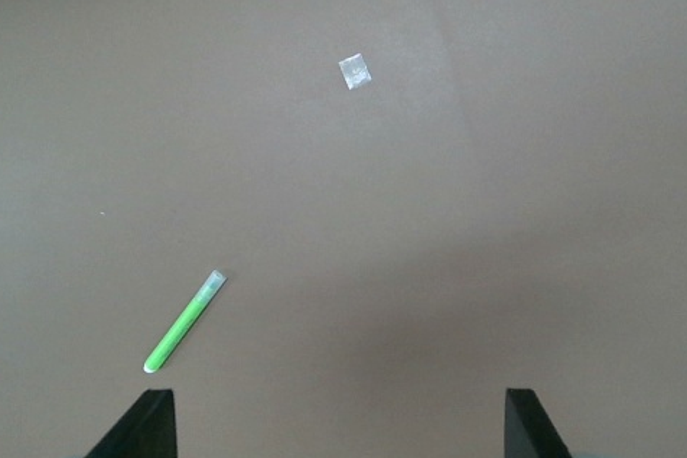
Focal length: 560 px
The left/right displacement of the green pen relative to the tool tip is 16.4 centimeters left.
The separation between the fingertips and the small pale scrap @ (354, 68) measures 43.1 centimeters.
Along the tool axis, the green pen sits beyond the tool tip by 41.1 centimeters.
